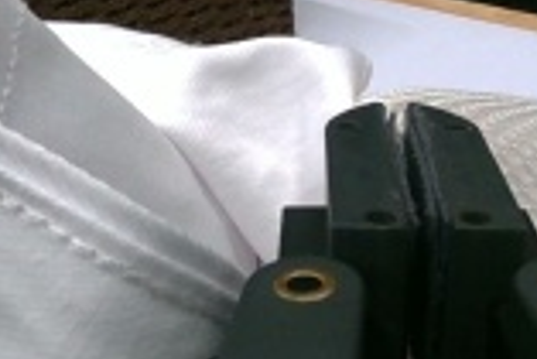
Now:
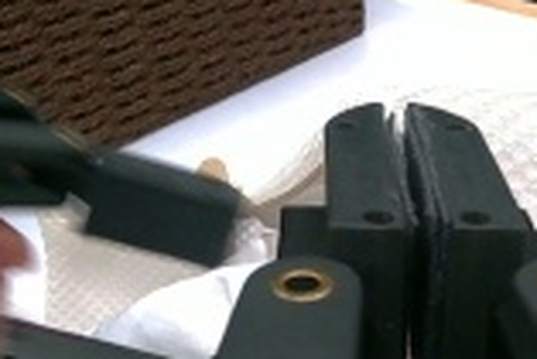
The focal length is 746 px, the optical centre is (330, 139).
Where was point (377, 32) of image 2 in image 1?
[309, 38]
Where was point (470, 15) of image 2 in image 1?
[400, 16]
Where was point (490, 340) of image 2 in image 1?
on the gripper
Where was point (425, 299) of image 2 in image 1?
on the gripper
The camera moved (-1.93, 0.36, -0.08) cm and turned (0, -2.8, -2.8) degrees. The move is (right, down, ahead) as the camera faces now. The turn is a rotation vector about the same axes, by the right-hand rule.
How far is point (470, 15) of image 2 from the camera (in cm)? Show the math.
Match in image 1: (400, 16)
Lens distortion: small
With the camera's turn undone = (400, 16) rotated by (0, 2.8, 2.8) degrees = (443, 20)
Disparity in x = 443 − 470 = -27 px
Pixels from centre = 443 − 330 = 113 px
Depth = (focal length × move right − pixels from centre × move ahead) ÷ disparity = (746 × (-1.93) − 113 × (-0.08)) ÷ (-27) = (-1439.78 − (-9.04)) ÷ (-27) = -1430.74 ÷ (-27) = 53.0 cm
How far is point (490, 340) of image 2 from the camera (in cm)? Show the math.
Match in image 1: it moves with the camera, so can't triangulate
Depth by eye ≈ 7.9 cm
